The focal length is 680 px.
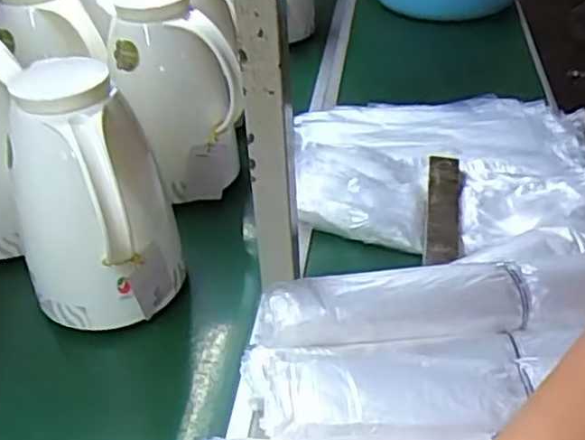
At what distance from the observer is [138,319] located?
69.0 cm

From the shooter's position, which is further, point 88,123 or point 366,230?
point 366,230

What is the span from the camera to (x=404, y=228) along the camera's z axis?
0.792 metres

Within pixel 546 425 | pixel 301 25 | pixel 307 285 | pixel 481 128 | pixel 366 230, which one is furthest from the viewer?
pixel 301 25

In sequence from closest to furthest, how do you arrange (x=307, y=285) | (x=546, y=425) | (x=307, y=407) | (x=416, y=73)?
(x=546, y=425)
(x=307, y=407)
(x=307, y=285)
(x=416, y=73)

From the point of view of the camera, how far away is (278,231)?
0.573m

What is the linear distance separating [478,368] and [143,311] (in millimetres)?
337

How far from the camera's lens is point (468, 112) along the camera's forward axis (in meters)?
1.027

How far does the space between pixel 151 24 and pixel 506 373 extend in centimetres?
54.3

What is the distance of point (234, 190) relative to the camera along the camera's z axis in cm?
90.4

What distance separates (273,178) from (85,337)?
306 mm

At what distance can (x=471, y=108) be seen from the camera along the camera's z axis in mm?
1034

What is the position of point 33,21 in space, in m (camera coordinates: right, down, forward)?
(-0.333, -0.256, 0.873)

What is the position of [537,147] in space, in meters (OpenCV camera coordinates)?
(0.329, -0.097, 0.931)

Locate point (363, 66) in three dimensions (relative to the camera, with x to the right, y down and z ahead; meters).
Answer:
(0.149, -0.323, 1.450)

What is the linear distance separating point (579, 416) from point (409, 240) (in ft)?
1.692

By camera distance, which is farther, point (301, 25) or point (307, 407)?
point (301, 25)

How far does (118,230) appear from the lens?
622mm

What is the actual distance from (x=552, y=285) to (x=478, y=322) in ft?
0.250

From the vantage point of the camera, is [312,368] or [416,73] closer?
[312,368]

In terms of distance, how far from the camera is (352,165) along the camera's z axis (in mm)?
859

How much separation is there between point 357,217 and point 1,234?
0.414 m

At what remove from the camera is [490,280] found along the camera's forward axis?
0.596m
